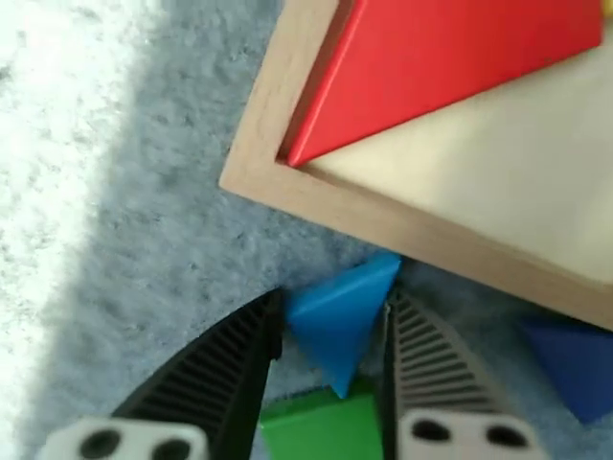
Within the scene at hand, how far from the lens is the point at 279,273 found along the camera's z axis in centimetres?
11.6

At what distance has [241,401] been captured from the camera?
91 millimetres

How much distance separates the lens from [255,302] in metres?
0.11

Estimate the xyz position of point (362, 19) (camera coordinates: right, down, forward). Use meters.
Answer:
(0.011, -0.040, 0.082)

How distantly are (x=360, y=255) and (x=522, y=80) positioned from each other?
0.180 feet

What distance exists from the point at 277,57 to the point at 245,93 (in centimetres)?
1.4

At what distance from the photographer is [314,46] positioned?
0.277ft

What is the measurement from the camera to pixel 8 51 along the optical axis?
90mm

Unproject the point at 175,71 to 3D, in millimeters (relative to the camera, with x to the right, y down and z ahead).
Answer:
(-28, -34, 93)

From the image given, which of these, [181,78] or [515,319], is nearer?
[181,78]

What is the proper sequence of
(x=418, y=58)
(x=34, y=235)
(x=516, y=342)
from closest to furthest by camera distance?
(x=418, y=58) < (x=34, y=235) < (x=516, y=342)

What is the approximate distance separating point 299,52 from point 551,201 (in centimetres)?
7.2

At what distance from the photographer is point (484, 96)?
9.6 cm

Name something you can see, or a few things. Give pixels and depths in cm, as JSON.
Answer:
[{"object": "light blue triangle", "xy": [336, 316], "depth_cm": 11.1}]

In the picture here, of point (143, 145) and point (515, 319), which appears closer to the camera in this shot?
point (143, 145)

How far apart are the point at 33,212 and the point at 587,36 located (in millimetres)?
127

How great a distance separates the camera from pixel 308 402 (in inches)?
5.07

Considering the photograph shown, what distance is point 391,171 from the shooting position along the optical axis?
0.10 metres
